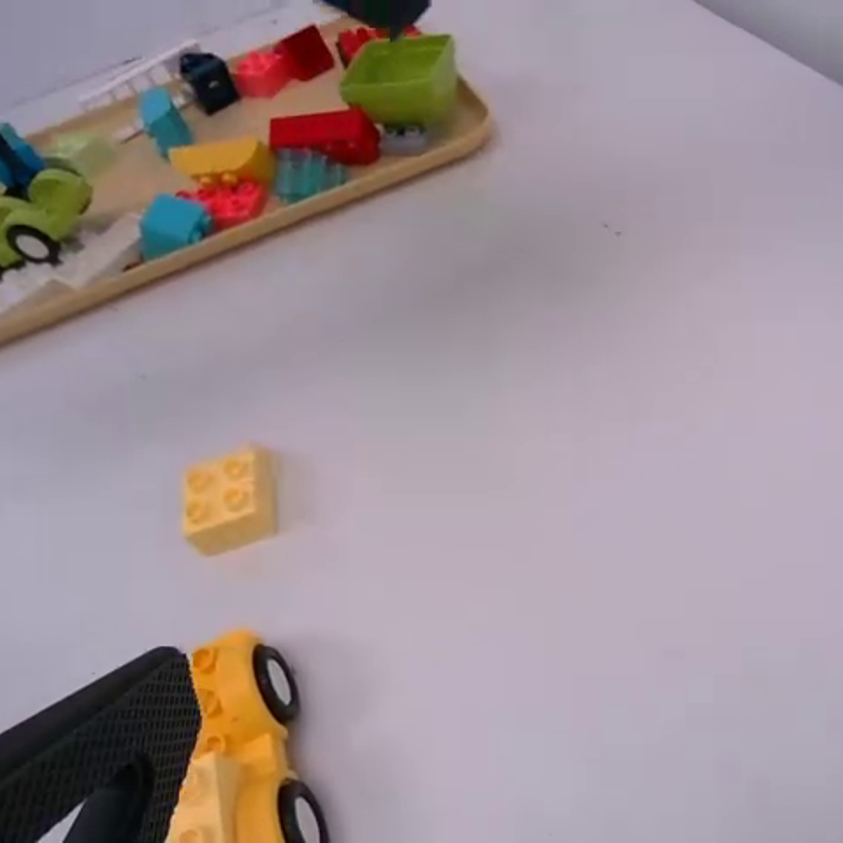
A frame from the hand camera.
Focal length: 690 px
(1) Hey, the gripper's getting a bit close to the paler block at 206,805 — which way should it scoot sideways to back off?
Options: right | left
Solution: right
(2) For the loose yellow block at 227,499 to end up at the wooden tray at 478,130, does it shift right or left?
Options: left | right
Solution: right
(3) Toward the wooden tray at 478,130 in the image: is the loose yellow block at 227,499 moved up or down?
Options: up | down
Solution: up
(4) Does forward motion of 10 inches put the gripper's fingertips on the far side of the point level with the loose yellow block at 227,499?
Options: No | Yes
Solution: Yes
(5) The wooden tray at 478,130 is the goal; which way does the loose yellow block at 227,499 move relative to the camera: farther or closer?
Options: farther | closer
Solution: farther
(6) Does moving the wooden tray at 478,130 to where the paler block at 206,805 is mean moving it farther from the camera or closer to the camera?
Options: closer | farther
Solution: closer
